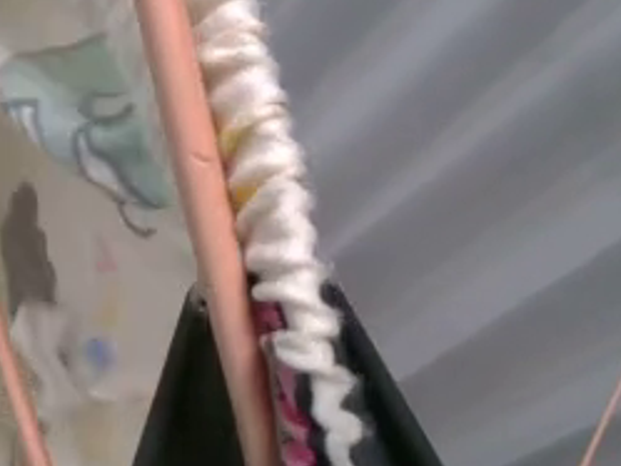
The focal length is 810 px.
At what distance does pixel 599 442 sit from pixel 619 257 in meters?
0.242

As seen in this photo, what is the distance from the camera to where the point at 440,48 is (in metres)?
1.248

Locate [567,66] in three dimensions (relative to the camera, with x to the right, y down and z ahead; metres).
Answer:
(0.322, -0.211, 1.126)

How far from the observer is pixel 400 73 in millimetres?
1294

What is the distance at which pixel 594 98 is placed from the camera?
110.7 cm

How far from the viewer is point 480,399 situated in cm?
127.3

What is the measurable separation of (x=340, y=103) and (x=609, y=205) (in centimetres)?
46.3

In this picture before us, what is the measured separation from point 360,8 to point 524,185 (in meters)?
0.388

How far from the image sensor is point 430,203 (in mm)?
1284

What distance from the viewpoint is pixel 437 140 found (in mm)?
1267

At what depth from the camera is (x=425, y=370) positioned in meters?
1.316

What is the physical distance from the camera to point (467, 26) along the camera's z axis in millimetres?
1213

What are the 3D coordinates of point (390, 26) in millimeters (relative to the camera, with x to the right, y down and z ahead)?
(113, -311, 1300)

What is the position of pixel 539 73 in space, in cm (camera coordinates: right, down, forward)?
(29.4, -20.7, 115.0)

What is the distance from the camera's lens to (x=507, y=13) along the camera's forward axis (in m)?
1.171
